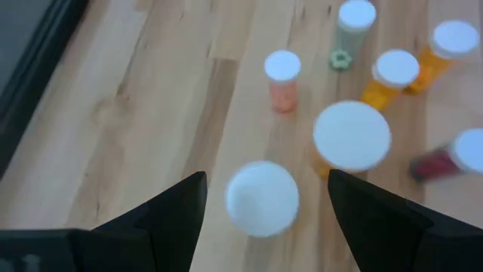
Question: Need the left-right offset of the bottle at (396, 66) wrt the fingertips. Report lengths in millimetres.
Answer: My estimate is 93 mm to the right.

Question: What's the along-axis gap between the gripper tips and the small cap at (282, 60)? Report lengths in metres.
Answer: Approx. 0.091 m.

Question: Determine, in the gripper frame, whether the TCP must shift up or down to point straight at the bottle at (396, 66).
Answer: For pointing at the bottle at (396, 66), the required vertical shift in the gripper's frame is up.

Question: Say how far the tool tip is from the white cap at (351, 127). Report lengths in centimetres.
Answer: Distance is 7.5 cm.

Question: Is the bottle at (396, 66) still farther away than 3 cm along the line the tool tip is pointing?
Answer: yep

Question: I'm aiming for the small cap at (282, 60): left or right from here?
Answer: The answer is right.

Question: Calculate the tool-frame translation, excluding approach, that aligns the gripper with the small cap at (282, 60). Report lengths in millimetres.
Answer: Move 18 mm to the right and 48 mm up.

